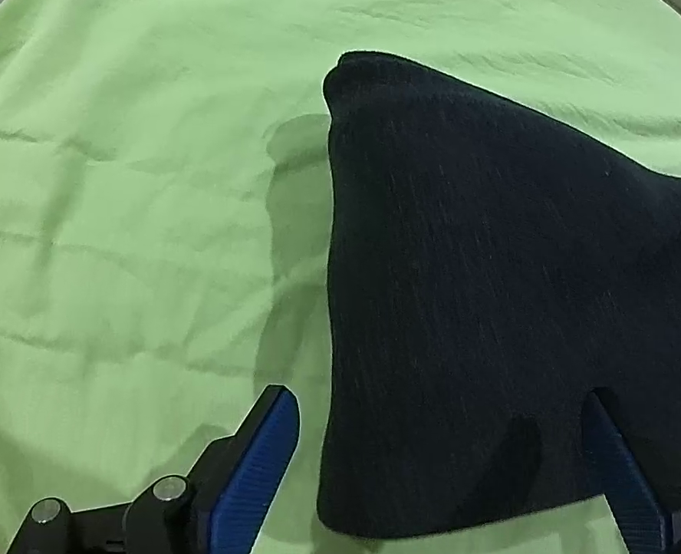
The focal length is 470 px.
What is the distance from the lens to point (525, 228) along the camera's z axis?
0.449ft

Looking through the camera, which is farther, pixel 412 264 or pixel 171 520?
pixel 412 264

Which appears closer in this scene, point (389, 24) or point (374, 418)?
point (374, 418)

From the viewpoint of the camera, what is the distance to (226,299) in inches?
6.92

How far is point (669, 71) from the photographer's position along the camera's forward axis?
25.9 cm

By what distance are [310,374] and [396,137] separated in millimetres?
91

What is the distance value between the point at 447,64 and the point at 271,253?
0.137m

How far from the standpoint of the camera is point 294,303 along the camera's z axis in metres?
0.181

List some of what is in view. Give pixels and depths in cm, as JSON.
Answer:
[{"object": "green bed sheet", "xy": [105, 211], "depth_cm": 17.3}, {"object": "dark pants", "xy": [524, 289], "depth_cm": 13.4}]

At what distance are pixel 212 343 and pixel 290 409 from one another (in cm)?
6.4

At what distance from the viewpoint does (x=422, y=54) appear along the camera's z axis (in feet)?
0.740

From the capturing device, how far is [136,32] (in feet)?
0.637

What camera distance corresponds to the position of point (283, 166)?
195 mm

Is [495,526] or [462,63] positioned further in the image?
[462,63]

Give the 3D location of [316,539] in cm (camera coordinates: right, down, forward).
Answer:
(-1.3, 9.5, 15.4)

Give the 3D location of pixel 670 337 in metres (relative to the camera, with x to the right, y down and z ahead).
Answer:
(0.121, 0.024, 0.144)

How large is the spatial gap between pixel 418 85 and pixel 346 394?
10.0 cm

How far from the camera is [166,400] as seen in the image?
160 millimetres
